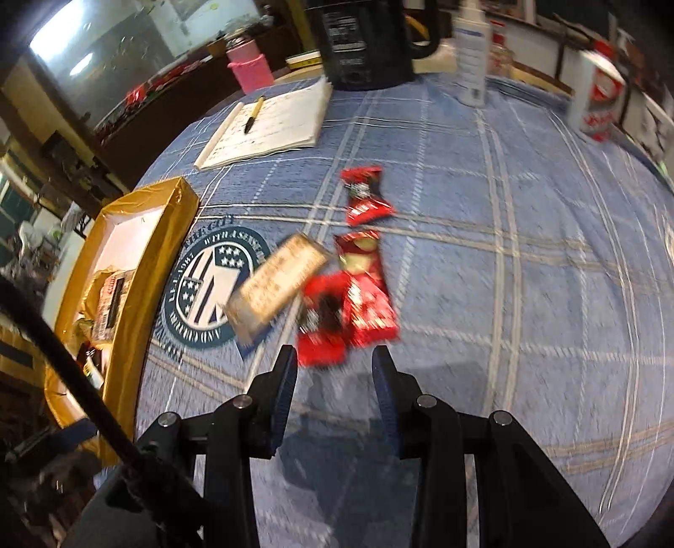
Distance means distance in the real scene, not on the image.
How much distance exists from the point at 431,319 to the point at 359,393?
65 mm

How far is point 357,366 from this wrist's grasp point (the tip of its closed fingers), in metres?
0.03

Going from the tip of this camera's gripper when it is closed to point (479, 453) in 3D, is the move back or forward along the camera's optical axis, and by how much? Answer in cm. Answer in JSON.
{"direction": "back", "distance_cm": 6.9}

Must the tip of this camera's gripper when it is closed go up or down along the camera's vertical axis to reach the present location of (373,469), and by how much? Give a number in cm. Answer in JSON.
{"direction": "down", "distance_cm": 7.2}

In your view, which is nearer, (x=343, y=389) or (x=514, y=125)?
(x=343, y=389)

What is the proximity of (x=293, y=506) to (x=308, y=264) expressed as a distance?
0.550 feet

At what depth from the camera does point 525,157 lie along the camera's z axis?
0.645 ft

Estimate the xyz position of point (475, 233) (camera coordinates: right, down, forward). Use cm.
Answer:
(10.7, -3.9, 17.4)

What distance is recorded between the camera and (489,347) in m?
0.14

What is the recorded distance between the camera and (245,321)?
6.91 inches

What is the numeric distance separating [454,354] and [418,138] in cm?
21.9

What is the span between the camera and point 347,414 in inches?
5.61

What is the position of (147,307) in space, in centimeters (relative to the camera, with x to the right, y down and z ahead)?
(-17.3, 2.1, 19.4)

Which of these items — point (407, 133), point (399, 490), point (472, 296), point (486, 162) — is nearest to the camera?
point (399, 490)

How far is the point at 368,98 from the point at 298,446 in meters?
0.40

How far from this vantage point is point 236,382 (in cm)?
16.5

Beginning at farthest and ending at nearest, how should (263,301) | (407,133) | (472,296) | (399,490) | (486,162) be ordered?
1. (407,133)
2. (486,162)
3. (263,301)
4. (472,296)
5. (399,490)

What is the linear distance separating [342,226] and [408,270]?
0.212 ft

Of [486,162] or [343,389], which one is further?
[486,162]

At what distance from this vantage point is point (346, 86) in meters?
0.31

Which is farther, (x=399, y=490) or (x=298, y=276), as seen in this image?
(x=298, y=276)

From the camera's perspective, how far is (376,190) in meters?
0.20

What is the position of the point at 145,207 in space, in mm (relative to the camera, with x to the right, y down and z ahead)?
(-263, -108, 280)

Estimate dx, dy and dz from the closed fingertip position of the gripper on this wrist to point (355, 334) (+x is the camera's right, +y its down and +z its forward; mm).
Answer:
(12, -6, 27)

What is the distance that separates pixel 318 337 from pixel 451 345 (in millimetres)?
82

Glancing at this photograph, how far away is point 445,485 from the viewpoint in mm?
43

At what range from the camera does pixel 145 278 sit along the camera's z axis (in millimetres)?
193
